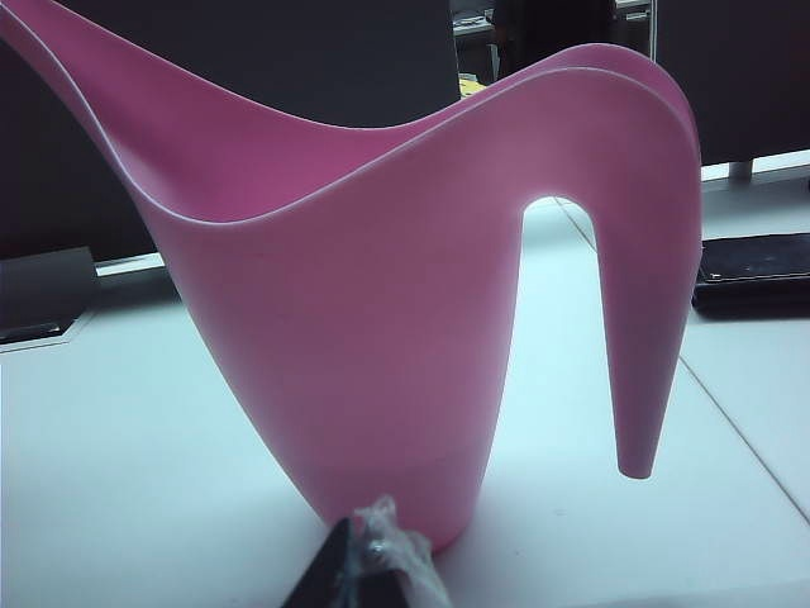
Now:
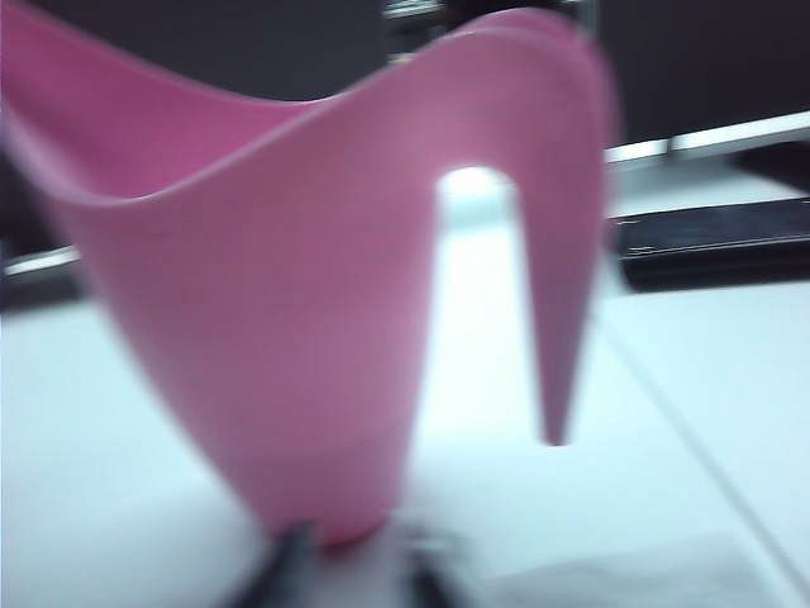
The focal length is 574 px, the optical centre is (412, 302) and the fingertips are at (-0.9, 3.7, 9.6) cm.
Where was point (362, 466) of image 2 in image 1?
[443, 482]
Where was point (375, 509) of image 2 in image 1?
[449, 526]
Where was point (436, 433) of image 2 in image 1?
[506, 452]
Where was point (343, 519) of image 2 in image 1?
[420, 532]
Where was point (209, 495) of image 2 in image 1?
[288, 495]
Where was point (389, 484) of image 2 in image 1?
[464, 502]
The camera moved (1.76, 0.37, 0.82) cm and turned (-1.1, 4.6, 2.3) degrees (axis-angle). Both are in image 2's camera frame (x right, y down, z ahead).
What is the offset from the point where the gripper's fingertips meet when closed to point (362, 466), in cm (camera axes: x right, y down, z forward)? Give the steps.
Same point in image 1: (443, 482)
Lens distortion: small
Without the rotation = (443, 482) rotated by (1.1, -4.6, -2.3) degrees = (404, 469)
Shift in x = 404 - 362 = 42 px
Pixels from centre = 404 - 412 = -8 px
Depth = (focal length * move right - pixels from centre * move ahead) / shift = (574 * 1.76 - (-8) * 0.82) / 42 = (1010.24 - (-6.56)) / 42 = 1016.8 / 42 = 24.2 cm
Right of the camera = (x - centre x) * depth / focal length = (362 - 412) * 24.2 / 574 = -2.1 cm
Down from the camera = (y - centre y) * depth / focal length = (466 - 302) * 24.2 / 574 = 6.9 cm
Offset = (right, down, depth) - fingertips = (-2.1, 6.9, 24.2) - (-0.9, 3.7, 9.6) = (-1.2, 3.2, 14.6) cm
Is that point where the fingertips would close? no
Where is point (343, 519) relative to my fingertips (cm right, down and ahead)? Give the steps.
Same point in image 1: (420, 532)
Lens distortion: small
Without the rotation = (420, 532) rotated by (1.1, -4.6, -2.3) degrees = (383, 520)
Shift in x = 383 - 343 = 40 px
Pixels from centre = 383 - 412 = -29 px
Depth = (focal length * move right - pixels from centre * move ahead) / shift = (574 * 1.76 - (-29) * 0.82) / 40 = (1010.24 - (-23.78)) / 40 = 1034.02 / 40 = 25.9 cm
Right of the camera = (x - centre x) * depth / focal length = (343 - 412) * 25.9 / 574 = -3.1 cm
Down from the camera = (y - centre y) * depth / focal length = (519 - 302) * 25.9 / 574 = 9.8 cm
Offset = (right, down, depth) - fingertips = (-3.1, 9.8, 25.9) - (-0.9, 3.7, 9.6) = (-2.2, 6.1, 16.3) cm
Is that point where the fingertips would close? no
